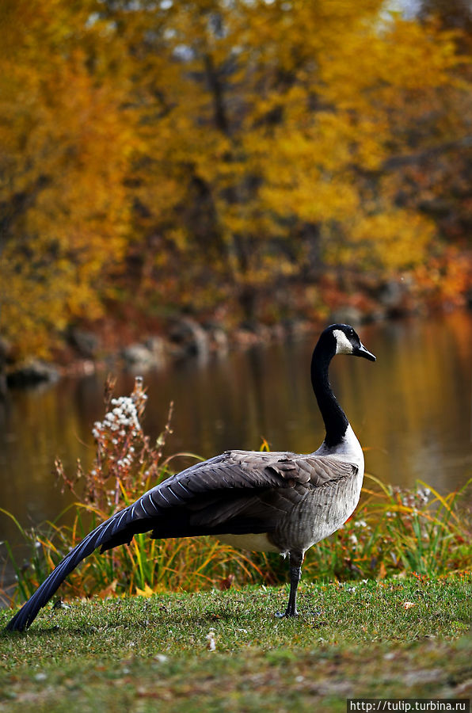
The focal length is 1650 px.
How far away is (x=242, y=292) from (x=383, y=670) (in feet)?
196

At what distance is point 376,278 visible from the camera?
243 feet

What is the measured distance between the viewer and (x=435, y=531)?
666 inches

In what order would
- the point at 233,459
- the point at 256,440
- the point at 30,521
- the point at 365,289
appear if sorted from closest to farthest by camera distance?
1. the point at 233,459
2. the point at 30,521
3. the point at 256,440
4. the point at 365,289

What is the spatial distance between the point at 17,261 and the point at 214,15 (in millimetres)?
16613

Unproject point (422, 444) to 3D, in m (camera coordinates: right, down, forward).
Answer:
(2.87, 1.36, 25.44)

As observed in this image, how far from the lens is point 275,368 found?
4656 cm

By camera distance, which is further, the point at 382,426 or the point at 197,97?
the point at 197,97

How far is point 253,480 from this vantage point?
998 centimetres

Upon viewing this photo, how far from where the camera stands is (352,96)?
6719 cm

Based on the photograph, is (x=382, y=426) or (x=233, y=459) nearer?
(x=233, y=459)

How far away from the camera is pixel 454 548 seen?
49.0ft

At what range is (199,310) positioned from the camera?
6694cm

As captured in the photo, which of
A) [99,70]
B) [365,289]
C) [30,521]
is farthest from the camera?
[365,289]

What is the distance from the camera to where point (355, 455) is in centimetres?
1134

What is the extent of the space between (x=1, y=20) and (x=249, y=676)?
127 ft

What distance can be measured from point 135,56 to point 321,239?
495 inches

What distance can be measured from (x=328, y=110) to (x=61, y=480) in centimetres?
5061

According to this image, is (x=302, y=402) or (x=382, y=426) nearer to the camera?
(x=382, y=426)

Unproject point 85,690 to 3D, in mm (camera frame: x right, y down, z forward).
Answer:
(-654, 1454, 7207)

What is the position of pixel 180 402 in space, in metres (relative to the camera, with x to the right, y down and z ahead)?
(-1.24, 1.04, 37.19)

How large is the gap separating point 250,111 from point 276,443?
42.1m

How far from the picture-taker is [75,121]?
1986 inches
